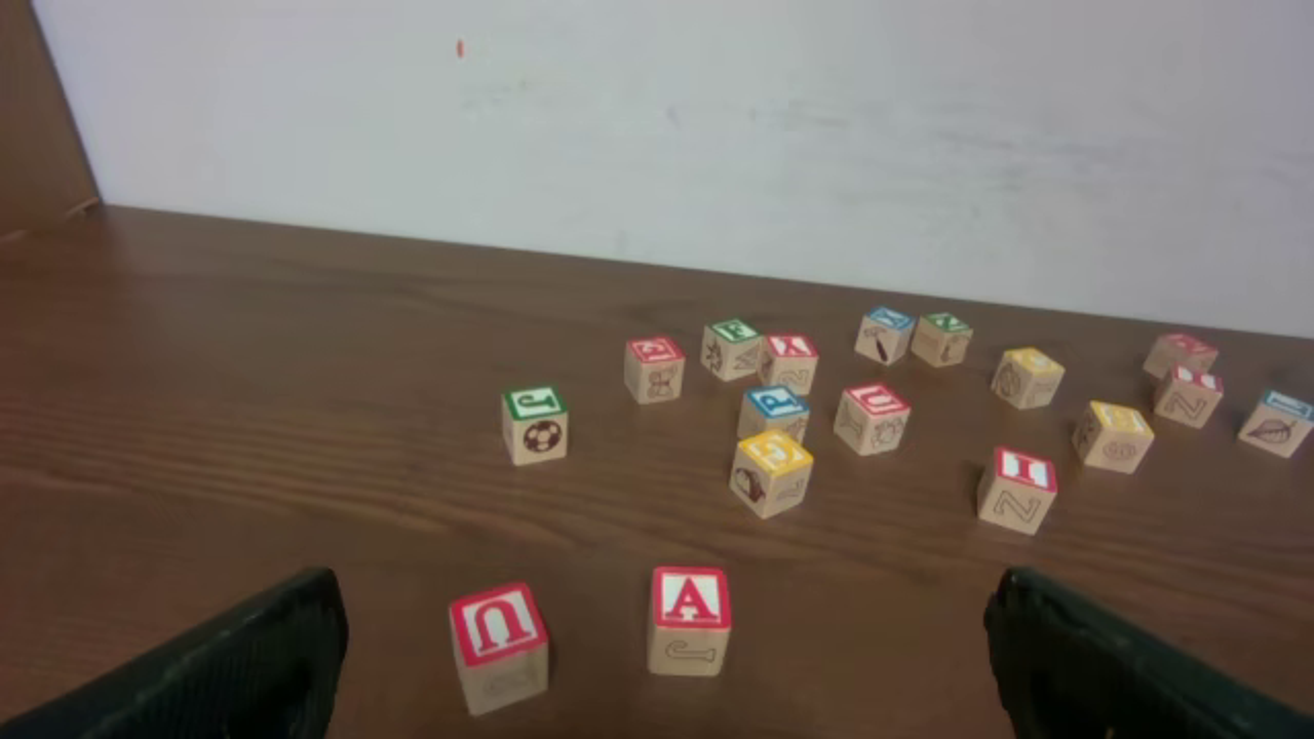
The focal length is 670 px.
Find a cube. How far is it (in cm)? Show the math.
Pixel: (773, 462)
Opposite edges: (740, 441), (801, 502)
Apparent size = √((801 − 740)² + (502 − 441)²) = 86 px
Real size ≈ 4.7 cm
Depth = focal length × real size / apparent size = 670 × 4.7 / 86 = 36.6 cm
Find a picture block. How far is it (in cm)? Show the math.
Pixel: (536, 417)
Opposite edges: (535, 389), (535, 462)
Apparent size = 462 − 389 = 73 px
Real size ≈ 4.1 cm
Depth = focal length × real size / apparent size = 670 × 4.1 / 73 = 37.6 cm
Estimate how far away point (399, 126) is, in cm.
57.6
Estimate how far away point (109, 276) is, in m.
0.507
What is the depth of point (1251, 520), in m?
0.386
